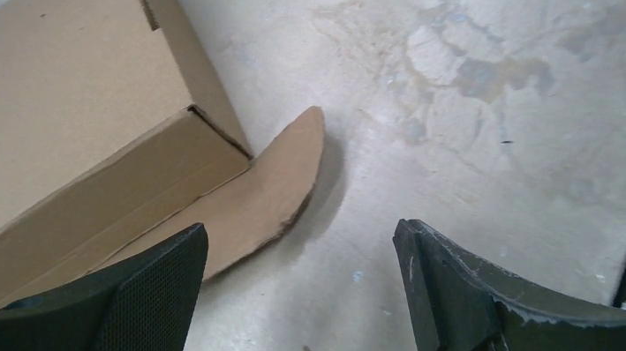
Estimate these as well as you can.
**Question:** Relative to the gripper, how far over to the left or right is the box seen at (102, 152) (centimeters)? Round it.
**Answer:** left by 9 cm

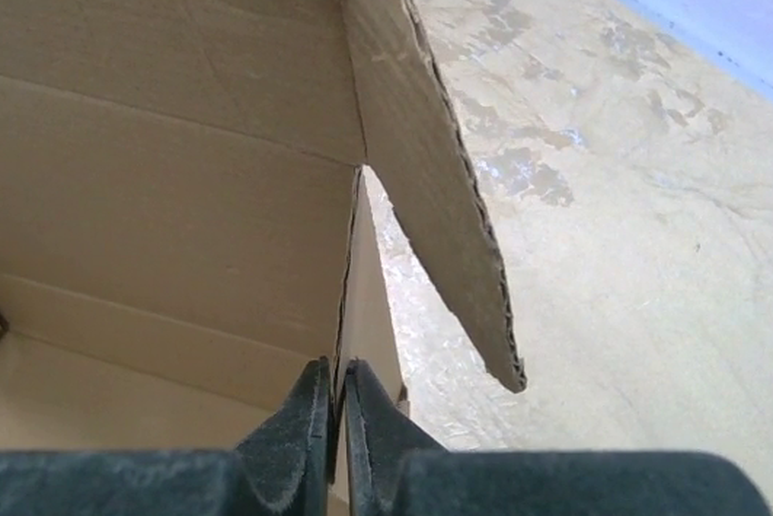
**Question:** Relative to the gripper, how far over to the left or right is the box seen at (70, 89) (centimeters)? Round it.
**Answer:** left by 6 cm

